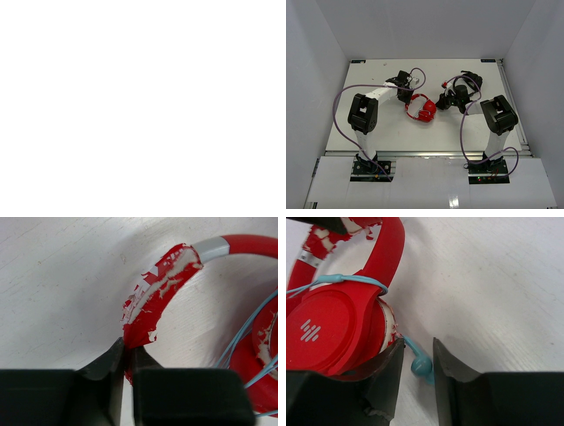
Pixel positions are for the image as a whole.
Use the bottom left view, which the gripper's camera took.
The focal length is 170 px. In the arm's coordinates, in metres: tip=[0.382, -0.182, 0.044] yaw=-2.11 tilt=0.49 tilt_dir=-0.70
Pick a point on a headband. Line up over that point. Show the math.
Headband: at (174, 269)
Spot straight below the gripper: (129, 342)
Offset right in the image: about 0.025 m
Offset up in the image: about 0.064 m
Image right, in the arm's axes = (cos(yaw), sin(yaw)) = (cos(-2.11), sin(-2.11)) = (-0.513, -0.858)
Image up, in the arm's axes = (-sin(yaw), cos(yaw)) = (0.858, -0.513)
Move = offset right * image right + offset up * image up = 0.025 * (-0.513, -0.858) + 0.064 * (0.858, -0.513) = (0.042, -0.054) m
Goal = tip + move = (0.382, -0.182) + (0.042, -0.054) = (0.424, -0.236) m
Length of the move = sqrt(0.042^2 + (-0.054)^2) = 0.068 m
Lined up to begin with (within 0.02 m)? 0.068 >= 0.02, so no
